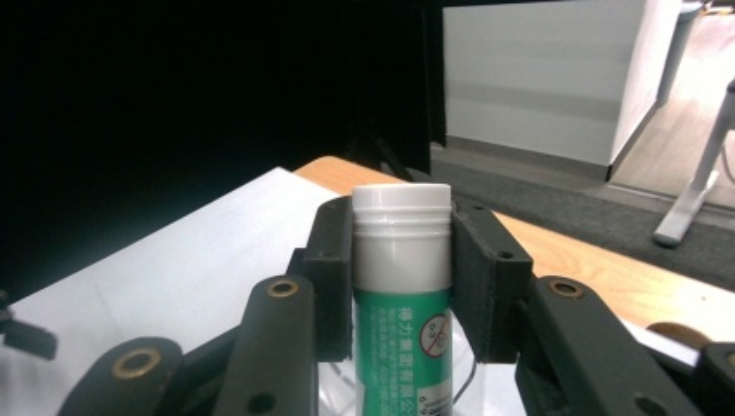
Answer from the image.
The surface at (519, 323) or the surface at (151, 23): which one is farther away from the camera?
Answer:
surface at (151, 23)
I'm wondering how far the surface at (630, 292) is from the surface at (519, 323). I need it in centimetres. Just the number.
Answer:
34.6
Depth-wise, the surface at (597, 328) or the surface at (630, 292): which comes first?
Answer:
surface at (597, 328)
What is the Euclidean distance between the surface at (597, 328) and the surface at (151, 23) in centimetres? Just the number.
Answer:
99.7
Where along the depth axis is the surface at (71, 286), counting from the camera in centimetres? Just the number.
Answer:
44.5
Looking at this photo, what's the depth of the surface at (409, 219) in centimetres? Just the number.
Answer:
8.9
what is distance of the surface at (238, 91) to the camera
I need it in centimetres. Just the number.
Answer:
100.9
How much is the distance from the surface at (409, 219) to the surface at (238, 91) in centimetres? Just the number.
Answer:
103.5
